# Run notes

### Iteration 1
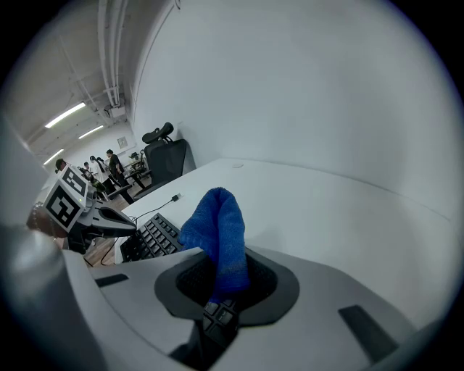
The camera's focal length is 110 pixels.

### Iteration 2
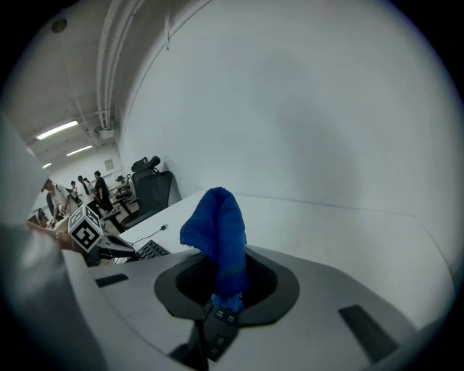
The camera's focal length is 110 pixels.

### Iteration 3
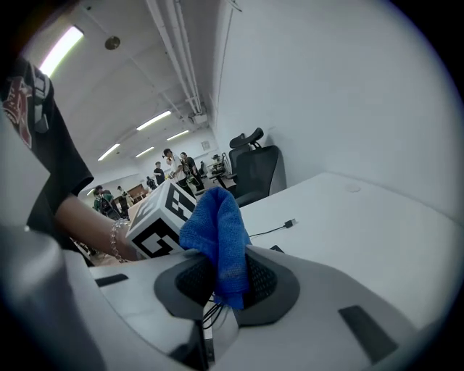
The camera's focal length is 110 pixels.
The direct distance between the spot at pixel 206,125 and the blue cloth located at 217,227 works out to 5189 millimetres.
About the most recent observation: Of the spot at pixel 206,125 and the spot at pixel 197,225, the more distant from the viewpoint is the spot at pixel 206,125.
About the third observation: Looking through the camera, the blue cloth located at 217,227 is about 98 millimetres away.
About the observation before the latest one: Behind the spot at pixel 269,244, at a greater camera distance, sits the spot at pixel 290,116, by 66 millimetres.
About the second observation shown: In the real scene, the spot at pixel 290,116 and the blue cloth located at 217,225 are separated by 436 millimetres, point to point.
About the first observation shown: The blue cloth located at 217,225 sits 99 millimetres from the camera.
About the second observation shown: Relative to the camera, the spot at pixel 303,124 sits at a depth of 307 millimetres.
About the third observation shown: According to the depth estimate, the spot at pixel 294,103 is 450 millimetres from the camera.
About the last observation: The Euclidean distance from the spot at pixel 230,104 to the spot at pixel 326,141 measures 1483 millimetres.
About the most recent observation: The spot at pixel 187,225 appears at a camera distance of 92 millimetres.
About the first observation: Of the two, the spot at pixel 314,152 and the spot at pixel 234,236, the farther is the spot at pixel 314,152.
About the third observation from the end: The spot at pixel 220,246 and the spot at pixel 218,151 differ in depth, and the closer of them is the spot at pixel 220,246.
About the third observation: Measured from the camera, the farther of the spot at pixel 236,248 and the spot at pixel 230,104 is the spot at pixel 230,104.
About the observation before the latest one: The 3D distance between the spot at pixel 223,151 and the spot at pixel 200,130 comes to 198 millimetres.
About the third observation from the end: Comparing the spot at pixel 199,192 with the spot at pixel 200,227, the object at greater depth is the spot at pixel 199,192.
